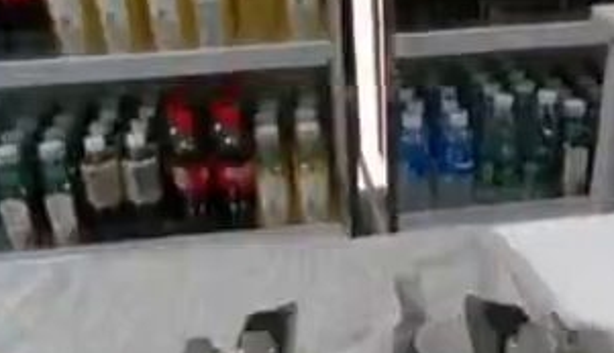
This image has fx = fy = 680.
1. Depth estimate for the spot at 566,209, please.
The spot at 566,209 sits about 1206 mm away.
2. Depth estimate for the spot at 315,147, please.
The spot at 315,147 sits about 1178 mm away.
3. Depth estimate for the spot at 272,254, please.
The spot at 272,254 sits about 393 mm away.
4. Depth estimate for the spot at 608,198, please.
The spot at 608,198 sits about 1045 mm away.
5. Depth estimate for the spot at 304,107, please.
The spot at 304,107 sits about 1251 mm away.
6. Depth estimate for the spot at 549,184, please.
The spot at 549,184 sits about 1230 mm away.
